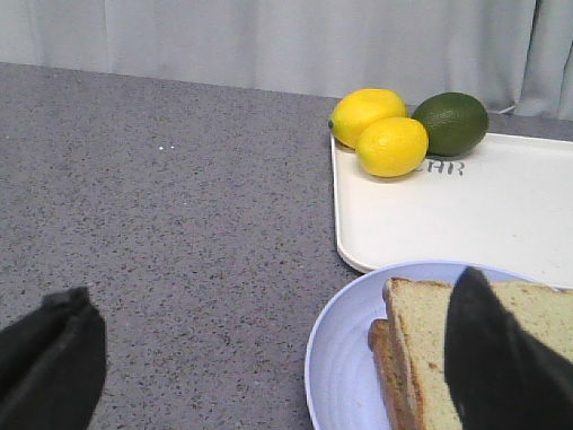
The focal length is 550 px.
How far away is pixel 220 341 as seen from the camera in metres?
0.364

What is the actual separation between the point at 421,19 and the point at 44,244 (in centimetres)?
49.5

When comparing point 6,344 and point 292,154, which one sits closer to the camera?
point 6,344

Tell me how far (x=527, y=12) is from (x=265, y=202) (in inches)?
15.66

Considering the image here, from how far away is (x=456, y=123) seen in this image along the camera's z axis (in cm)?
56.9

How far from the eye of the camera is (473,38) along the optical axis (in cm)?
68.0

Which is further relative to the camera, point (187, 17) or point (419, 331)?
point (187, 17)

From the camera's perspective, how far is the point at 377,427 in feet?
1.040

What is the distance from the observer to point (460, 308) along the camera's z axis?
4.06 inches

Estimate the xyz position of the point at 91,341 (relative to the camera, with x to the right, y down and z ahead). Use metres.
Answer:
(-0.033, 0.021, 0.094)

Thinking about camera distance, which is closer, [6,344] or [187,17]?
[6,344]

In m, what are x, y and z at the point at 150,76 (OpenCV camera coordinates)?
(-0.176, -0.179, 0.717)

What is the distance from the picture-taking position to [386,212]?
50.6cm

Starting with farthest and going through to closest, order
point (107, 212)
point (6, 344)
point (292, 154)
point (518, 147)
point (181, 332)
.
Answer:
point (518, 147)
point (292, 154)
point (107, 212)
point (181, 332)
point (6, 344)

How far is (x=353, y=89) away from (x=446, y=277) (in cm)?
38.5

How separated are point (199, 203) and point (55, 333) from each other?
0.412m

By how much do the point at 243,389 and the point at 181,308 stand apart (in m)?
0.080

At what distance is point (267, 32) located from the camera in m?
0.682

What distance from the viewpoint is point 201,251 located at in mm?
439

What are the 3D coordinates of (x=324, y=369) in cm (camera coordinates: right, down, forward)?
(2.3, 9.3, 33.3)

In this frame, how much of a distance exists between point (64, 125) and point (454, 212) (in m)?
0.409

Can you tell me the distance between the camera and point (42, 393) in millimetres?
79

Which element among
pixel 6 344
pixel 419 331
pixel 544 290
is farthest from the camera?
pixel 544 290
